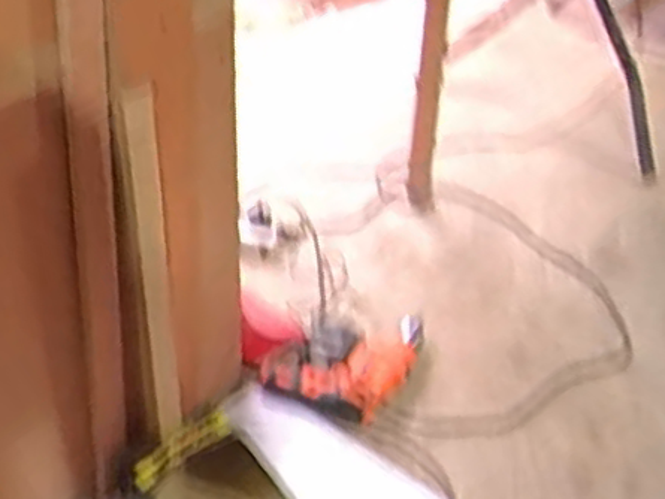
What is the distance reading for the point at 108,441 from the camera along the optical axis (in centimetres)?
116.0

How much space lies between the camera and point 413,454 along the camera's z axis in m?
1.297

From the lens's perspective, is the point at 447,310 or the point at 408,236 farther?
the point at 408,236

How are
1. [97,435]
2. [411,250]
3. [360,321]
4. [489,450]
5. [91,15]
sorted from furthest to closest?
[411,250] > [360,321] > [489,450] > [97,435] > [91,15]

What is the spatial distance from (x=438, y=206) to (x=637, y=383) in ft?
1.967

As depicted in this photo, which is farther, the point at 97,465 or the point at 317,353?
the point at 317,353

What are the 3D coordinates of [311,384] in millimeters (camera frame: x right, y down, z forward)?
(-33, 211, 1367)

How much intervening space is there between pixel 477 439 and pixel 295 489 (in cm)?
29.8

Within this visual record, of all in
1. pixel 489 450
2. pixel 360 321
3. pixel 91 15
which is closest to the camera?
pixel 91 15

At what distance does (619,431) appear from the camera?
1.325 meters

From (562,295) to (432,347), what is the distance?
10.93 inches

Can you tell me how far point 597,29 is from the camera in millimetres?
2084

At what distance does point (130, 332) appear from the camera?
1.085m

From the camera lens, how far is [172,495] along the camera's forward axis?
119.9 centimetres

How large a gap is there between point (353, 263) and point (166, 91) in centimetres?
76.0

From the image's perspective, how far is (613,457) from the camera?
4.286ft

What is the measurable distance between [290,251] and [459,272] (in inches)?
12.70

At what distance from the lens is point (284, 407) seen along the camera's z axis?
1.351 m

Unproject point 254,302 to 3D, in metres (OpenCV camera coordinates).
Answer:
(-0.132, 0.090, 1.481)

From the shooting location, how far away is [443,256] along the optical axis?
5.536 ft

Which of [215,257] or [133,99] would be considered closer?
[133,99]

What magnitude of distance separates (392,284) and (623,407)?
0.464m

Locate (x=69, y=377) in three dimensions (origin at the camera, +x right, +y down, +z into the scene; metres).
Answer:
(-0.338, 0.164, 1.118)
